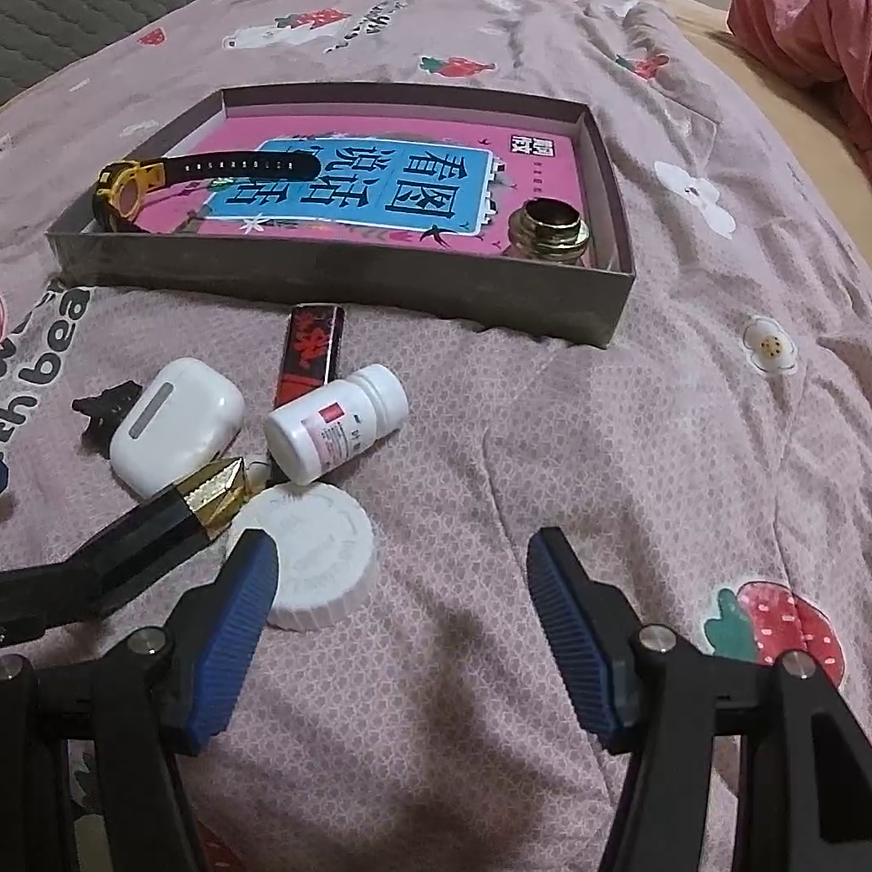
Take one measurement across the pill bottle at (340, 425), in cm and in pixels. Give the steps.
True size ≈ 2.5 cm
Endpoints: (317, 388), (357, 453)
Apparent size = √((357 − 317)² + (453 − 388)²) = 76 px
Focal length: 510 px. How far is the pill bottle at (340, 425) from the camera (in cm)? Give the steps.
Depth = focal length × true size ÷ apparent size = 510 × 2.5 ÷ 76 = 16.8 cm
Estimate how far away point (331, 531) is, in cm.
16.0
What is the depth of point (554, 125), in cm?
33.4
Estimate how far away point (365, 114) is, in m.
0.357
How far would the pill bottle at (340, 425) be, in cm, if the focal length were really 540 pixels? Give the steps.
Depth = focal length × true size ÷ apparent size = 540 × 2.5 ÷ 76 = 17.8 cm
